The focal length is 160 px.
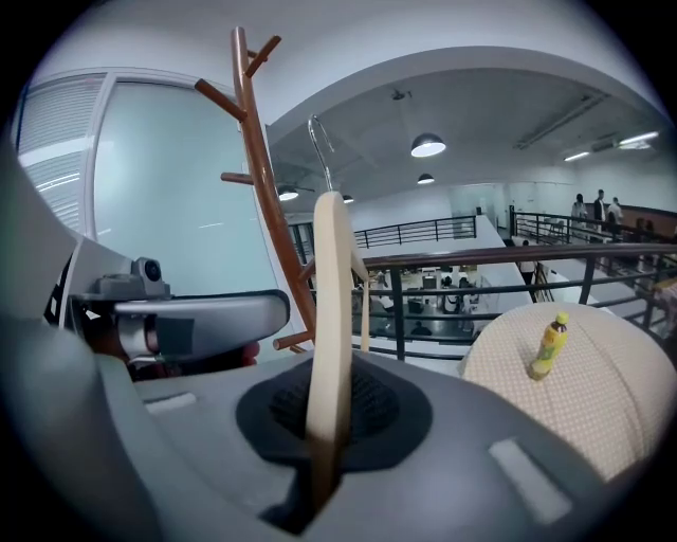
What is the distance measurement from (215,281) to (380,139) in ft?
16.153

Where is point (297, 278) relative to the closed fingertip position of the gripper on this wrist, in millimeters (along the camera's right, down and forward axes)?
(-62, -36, 150)

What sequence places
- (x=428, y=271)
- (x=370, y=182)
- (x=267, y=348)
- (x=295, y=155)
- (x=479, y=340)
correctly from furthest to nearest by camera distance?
(x=428, y=271)
(x=370, y=182)
(x=295, y=155)
(x=267, y=348)
(x=479, y=340)

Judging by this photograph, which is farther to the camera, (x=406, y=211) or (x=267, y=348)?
(x=406, y=211)

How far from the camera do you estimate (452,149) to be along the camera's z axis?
3811mm

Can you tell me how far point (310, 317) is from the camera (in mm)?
282

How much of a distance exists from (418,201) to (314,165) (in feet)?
13.687

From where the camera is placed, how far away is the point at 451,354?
3.306 feet

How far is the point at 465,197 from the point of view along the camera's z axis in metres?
4.919

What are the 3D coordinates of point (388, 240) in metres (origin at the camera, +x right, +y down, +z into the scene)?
(2.161, -1.229, 6.822)

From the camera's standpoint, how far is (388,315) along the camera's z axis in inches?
43.33

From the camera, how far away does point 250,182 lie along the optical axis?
8.75 inches

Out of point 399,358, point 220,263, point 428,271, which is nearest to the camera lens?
point 220,263

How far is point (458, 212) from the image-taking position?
17.207 feet

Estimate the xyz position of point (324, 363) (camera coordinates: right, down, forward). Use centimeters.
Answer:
(-0.8, 4.7, 7.2)

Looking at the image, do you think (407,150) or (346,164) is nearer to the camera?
(407,150)

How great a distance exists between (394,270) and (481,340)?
60.7 centimetres

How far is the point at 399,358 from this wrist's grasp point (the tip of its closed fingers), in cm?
132.5

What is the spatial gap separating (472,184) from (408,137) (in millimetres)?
3330

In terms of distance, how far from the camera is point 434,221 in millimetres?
5685

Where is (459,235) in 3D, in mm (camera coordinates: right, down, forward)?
(4843, -1340, 5511)

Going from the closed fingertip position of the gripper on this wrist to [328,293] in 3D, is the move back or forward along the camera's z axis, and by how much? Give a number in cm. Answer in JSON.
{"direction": "back", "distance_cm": 2.7}

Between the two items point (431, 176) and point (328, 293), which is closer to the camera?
point (328, 293)

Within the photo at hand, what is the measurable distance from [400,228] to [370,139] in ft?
12.392

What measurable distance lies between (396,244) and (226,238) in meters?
6.699

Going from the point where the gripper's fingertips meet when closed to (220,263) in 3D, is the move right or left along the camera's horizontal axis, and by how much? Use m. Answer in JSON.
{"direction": "left", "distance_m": 0.660}

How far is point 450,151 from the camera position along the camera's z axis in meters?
3.914
